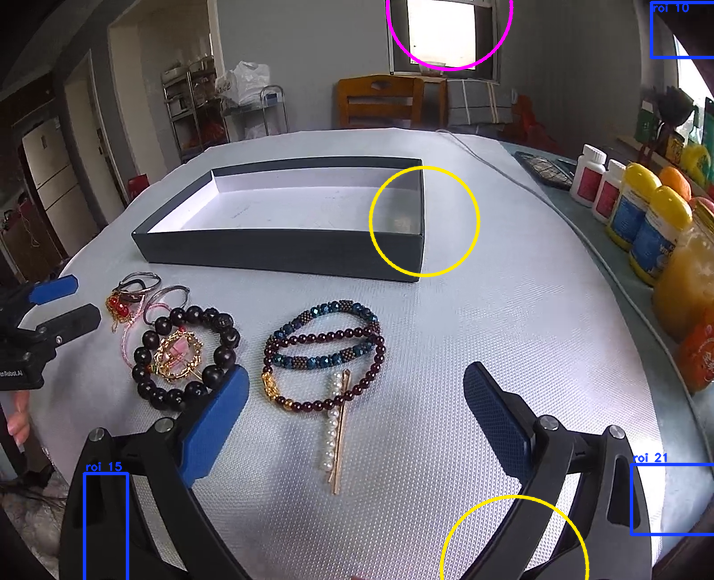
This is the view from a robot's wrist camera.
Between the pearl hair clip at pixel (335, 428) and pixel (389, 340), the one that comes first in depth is the pearl hair clip at pixel (335, 428).
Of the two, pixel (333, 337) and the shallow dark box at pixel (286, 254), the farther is the shallow dark box at pixel (286, 254).
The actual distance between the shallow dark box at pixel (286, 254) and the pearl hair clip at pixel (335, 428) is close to 5.1 inches.
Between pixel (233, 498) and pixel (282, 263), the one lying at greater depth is pixel (282, 263).
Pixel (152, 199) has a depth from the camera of 16.2 inches.
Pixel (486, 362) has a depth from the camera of 5.7 inches.
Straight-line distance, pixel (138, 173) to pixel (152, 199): 81.2 inches.
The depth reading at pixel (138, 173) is 64.2 inches.
